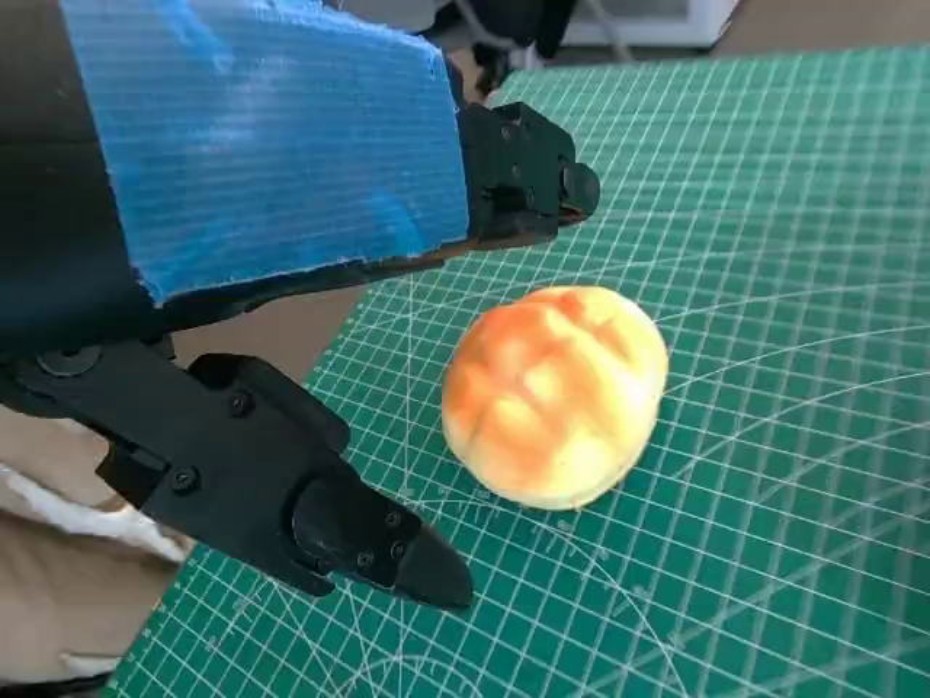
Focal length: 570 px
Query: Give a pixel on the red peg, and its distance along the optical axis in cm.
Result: no red peg in view
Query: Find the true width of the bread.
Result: 6.8 cm
